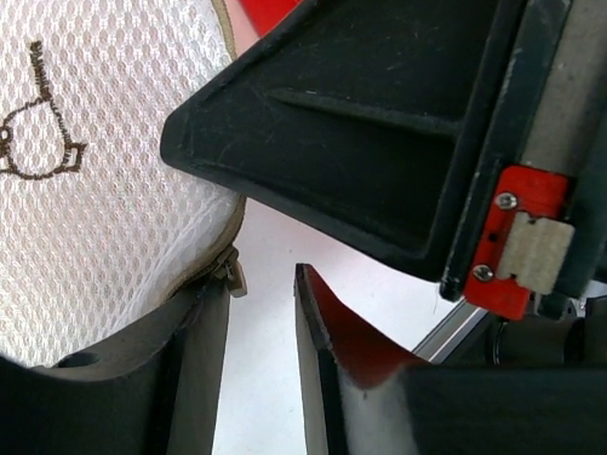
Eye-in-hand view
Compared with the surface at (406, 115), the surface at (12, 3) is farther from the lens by 37 millimetres.
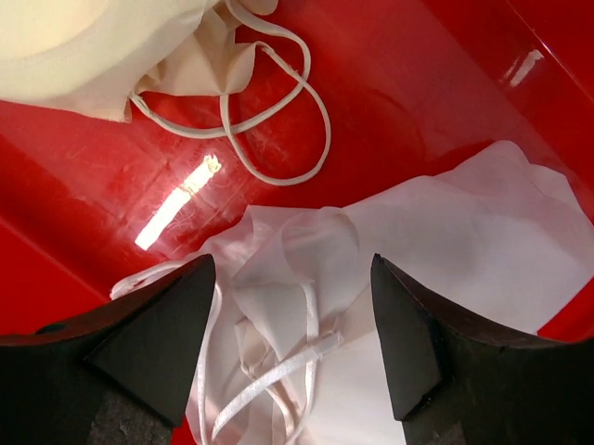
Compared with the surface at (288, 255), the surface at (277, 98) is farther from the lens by 36 millimetres.
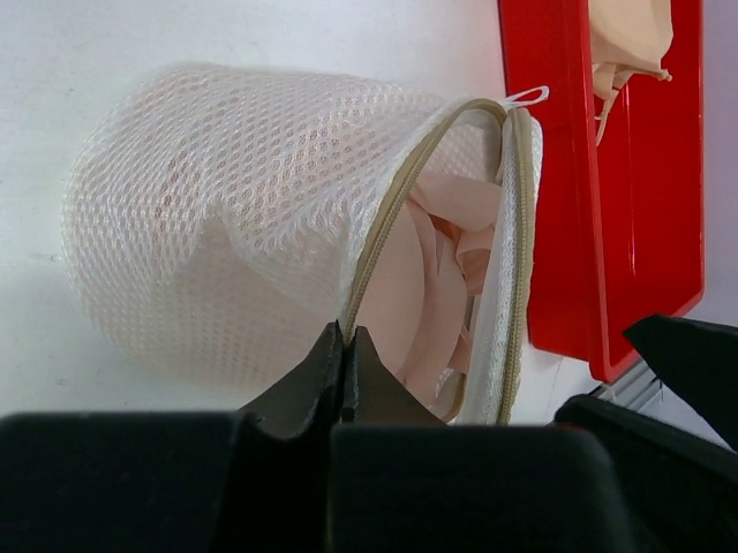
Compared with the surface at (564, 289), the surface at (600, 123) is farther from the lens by 105 millimetres.
